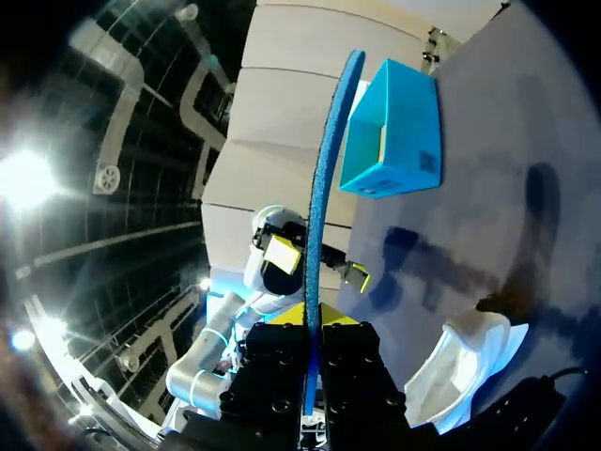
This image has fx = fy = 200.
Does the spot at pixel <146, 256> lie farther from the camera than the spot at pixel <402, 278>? yes
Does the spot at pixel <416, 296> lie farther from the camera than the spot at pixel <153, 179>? no
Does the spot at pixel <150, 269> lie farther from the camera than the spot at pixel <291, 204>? yes
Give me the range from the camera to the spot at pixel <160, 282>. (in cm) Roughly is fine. 366 cm
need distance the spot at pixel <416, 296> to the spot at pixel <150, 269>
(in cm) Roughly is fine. 502 cm
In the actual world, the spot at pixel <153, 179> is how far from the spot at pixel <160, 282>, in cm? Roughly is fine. 244 cm
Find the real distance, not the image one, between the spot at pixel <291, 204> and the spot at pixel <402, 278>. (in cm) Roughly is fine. 133 cm
